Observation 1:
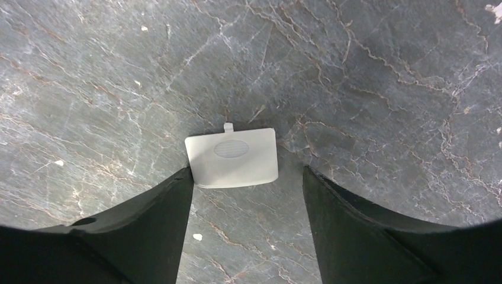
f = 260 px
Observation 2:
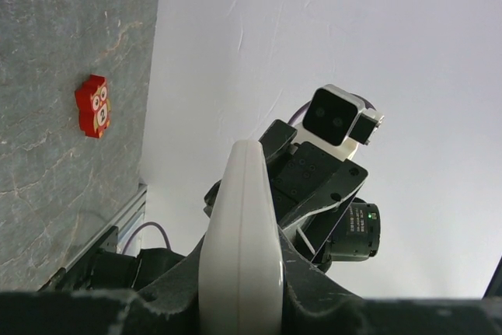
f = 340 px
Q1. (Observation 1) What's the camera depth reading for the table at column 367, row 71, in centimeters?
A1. approximately 12.3 cm

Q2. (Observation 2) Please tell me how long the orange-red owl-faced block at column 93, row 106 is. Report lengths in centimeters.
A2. approximately 7.6 cm

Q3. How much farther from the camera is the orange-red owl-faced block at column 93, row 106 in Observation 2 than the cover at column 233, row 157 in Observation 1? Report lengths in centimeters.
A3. 26.1 cm

